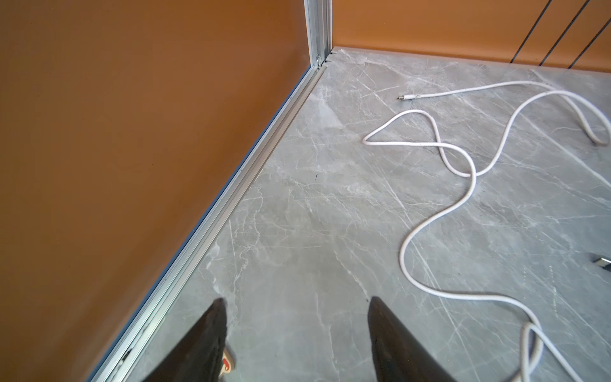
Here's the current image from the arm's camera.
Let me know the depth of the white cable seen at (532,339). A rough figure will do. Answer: About 167 millimetres.
